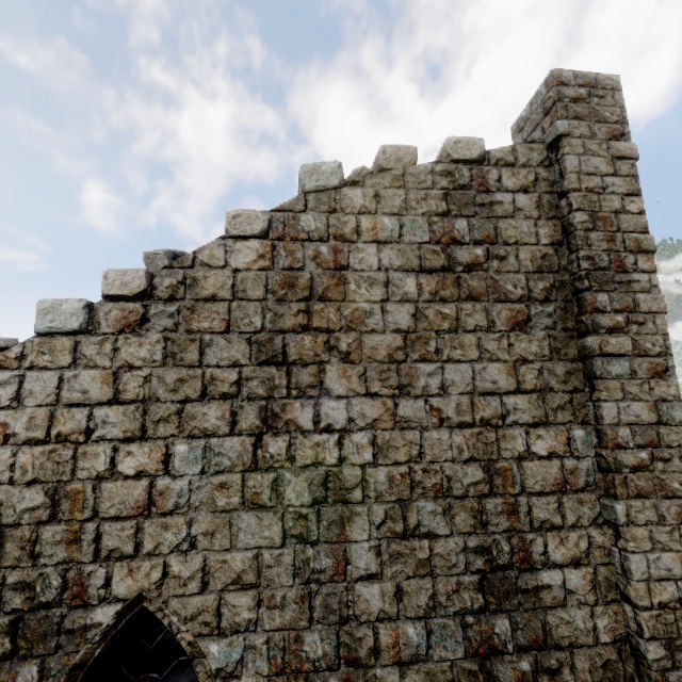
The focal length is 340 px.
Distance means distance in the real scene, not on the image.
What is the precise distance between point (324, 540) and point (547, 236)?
5780 millimetres

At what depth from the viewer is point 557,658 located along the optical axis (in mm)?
4445

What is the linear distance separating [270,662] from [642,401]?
614 cm

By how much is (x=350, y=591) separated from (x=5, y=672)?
398cm

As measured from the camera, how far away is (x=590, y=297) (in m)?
5.19

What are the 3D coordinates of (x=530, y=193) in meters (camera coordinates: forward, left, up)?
(5.73, -3.18, 2.48)

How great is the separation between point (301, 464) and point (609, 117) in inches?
299

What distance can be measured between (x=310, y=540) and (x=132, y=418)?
285 cm

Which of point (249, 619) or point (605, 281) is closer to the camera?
point (249, 619)

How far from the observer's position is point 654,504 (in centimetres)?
470

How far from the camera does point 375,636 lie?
4.32m

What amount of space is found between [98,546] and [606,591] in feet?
22.0

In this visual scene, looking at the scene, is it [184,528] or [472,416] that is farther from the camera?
[472,416]

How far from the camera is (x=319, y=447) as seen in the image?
4727mm

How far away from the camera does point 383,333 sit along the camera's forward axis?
510 cm

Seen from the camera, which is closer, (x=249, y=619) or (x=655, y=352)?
(x=249, y=619)

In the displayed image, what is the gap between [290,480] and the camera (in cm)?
461

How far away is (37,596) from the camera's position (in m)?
4.04

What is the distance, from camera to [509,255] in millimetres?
5508

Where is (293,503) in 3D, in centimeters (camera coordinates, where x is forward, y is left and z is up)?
(455, 63, -217)

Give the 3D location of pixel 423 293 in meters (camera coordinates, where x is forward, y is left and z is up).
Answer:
(5.27, -1.28, 0.73)
